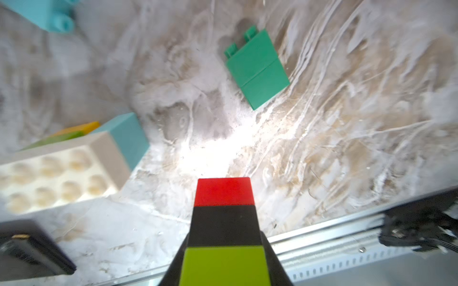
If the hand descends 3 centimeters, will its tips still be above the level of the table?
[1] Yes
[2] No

1

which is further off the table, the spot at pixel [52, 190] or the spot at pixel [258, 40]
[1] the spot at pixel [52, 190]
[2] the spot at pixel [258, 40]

1

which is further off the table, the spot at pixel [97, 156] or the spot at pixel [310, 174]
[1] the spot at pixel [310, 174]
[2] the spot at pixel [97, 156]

2

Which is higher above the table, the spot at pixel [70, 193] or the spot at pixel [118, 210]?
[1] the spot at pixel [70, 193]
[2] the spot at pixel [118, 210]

1

